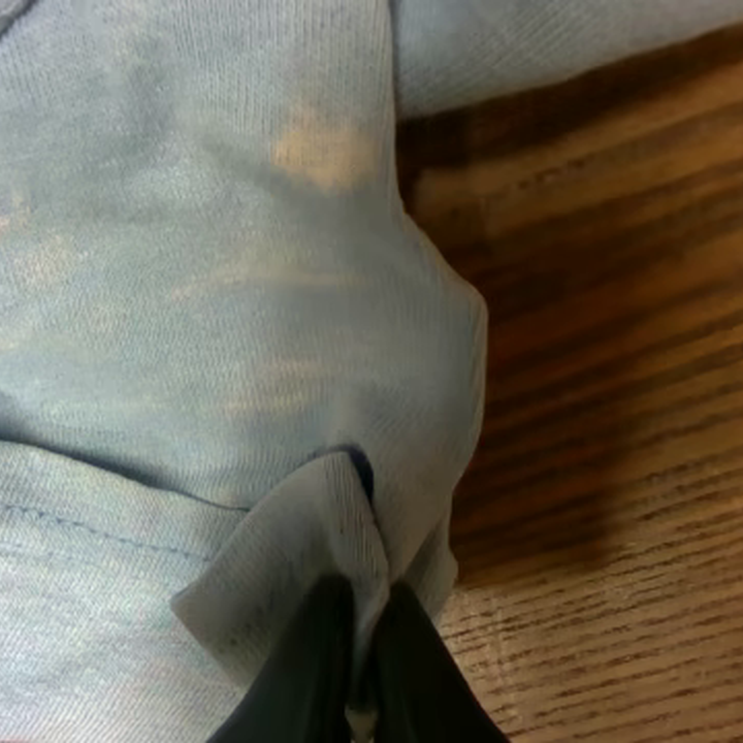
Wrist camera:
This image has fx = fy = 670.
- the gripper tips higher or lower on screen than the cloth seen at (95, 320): lower
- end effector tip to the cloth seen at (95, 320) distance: 5.5 cm
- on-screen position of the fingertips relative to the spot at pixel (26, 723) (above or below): above
